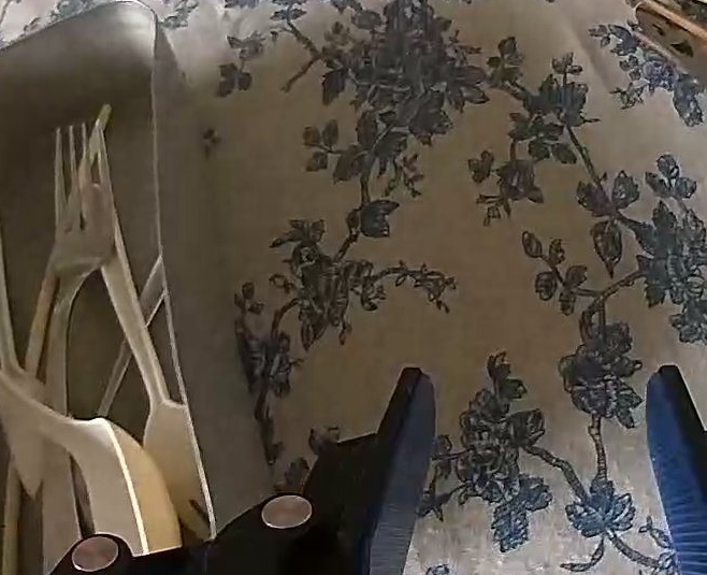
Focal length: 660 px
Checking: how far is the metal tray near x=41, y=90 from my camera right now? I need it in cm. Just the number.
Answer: 24.7
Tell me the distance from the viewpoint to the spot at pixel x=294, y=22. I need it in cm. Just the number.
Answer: 27.4
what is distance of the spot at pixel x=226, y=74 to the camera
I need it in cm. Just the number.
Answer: 26.8
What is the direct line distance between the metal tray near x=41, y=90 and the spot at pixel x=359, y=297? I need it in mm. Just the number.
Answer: 162
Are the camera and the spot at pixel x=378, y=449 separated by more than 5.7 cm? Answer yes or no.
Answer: Yes.
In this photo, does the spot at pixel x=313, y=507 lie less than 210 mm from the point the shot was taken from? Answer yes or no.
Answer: Yes.
